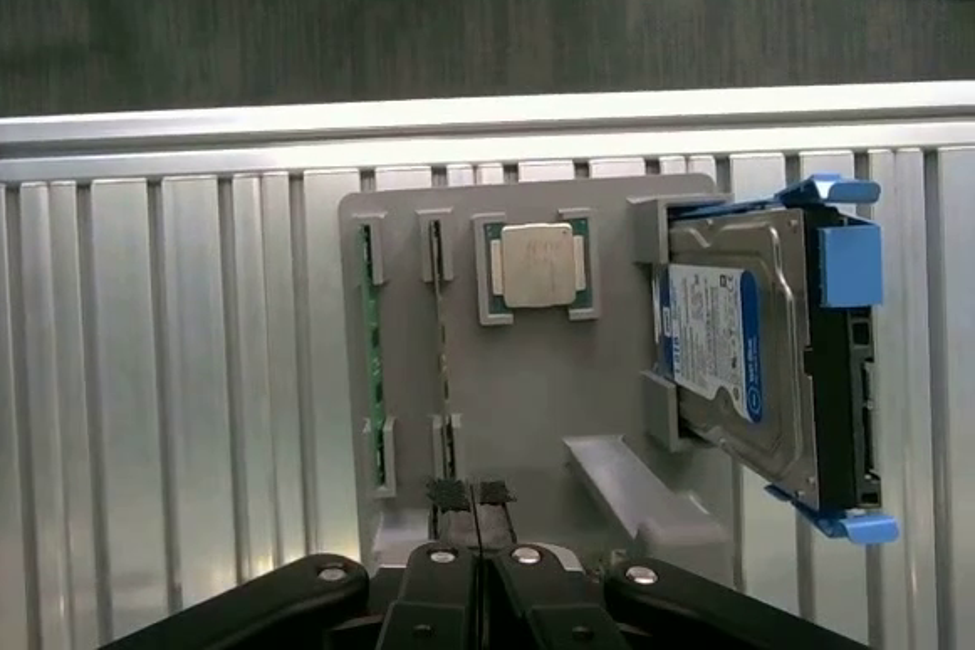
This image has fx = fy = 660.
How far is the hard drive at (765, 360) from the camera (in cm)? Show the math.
Physical span ≈ 10.2 cm
Opposite edges: (757, 210), (773, 485)
Span in the image = √((773 - 757)² + (485 - 210)²) = 275 px
Distance = focal length · physical span / span in the image = 660 · 10.2 / 275 = 24.5 cm
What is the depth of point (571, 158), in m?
0.371
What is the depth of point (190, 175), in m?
0.369
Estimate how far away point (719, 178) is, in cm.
37.4
